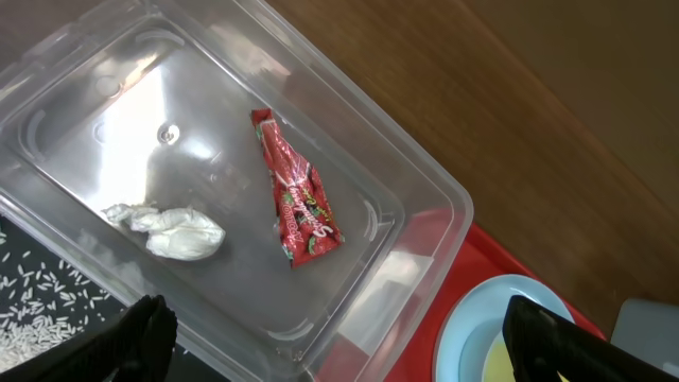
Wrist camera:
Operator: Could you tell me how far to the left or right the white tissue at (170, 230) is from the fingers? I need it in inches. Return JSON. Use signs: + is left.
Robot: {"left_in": 4.8}
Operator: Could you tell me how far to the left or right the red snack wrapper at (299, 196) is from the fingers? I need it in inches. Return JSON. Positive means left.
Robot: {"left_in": 1.4}
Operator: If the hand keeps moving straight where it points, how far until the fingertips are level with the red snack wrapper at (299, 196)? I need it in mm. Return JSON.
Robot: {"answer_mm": 193}
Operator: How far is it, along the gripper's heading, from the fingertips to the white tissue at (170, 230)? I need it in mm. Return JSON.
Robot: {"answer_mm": 139}
